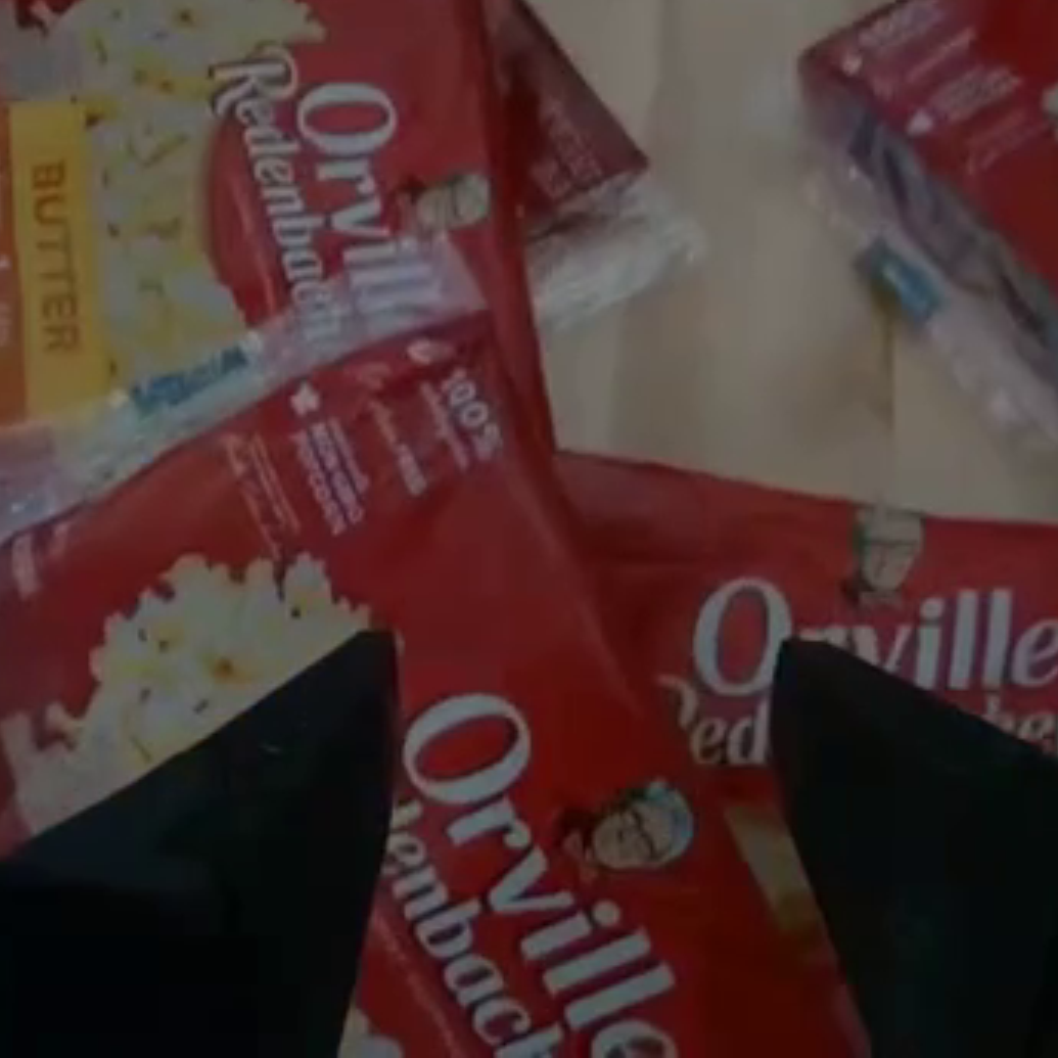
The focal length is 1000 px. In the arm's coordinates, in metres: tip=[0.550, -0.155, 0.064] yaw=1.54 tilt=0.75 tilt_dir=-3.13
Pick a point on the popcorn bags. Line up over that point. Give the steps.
Popcorn bags: at (535, 783)
Going straight down, the gripper lands at: (593, 738)
Offset right in the picture ≈ -0.008 m
Offset up in the picture ≈ -0.006 m
Picture right, in the arm's axes = (cos(yaw), sin(yaw)) = (cos(1.54), sin(1.54)) = (0.031, 1.000)
Picture up, in the arm's axes = (-sin(yaw), cos(yaw)) = (-1.000, 0.031)
Move = offset right * picture right + offset up * picture up = -0.008 * (0.031, 1.000) + (-0.006) * (-1.000, 0.031) = (0.006, -0.008) m
New position = tip + move = (0.550, -0.155) + (0.006, -0.008) = (0.556, -0.163) m
Distance to move = sqrt(0.006^2 + (-0.008)^2) = 0.010 m
Already lined up (within 0.02 m)? 0.010 < 0.02, so yes
